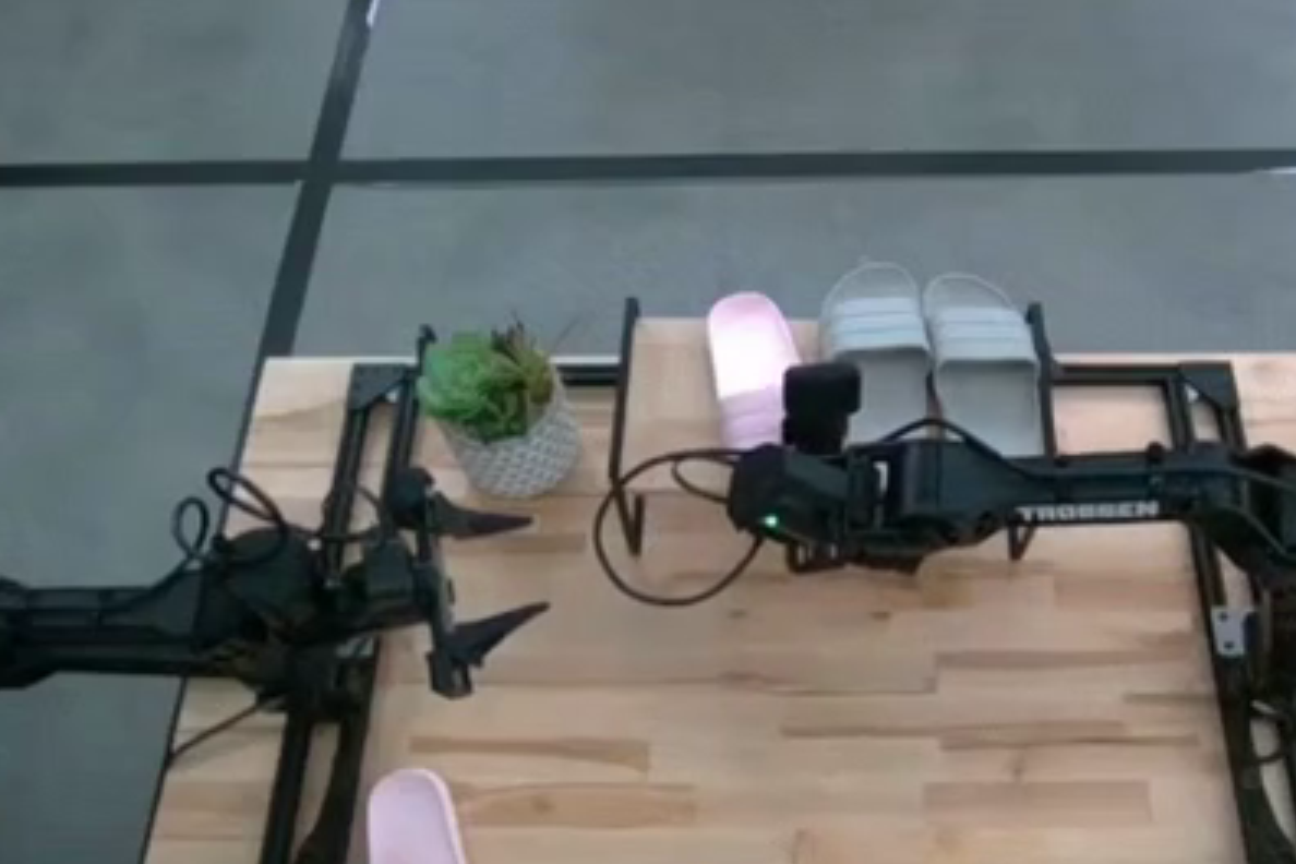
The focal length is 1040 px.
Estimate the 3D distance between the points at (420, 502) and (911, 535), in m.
0.393
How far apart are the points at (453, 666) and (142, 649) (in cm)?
31.2
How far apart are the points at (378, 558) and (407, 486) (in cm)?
8.7
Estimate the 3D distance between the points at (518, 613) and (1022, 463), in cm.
40.8
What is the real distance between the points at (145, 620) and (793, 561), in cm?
51.9
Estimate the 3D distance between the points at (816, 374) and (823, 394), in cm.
1.7
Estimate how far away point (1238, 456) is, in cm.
68.7
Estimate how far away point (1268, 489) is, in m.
0.714
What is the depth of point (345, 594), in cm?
81.4
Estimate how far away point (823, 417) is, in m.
0.840
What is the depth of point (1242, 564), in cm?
69.7
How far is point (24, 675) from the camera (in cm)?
88.8
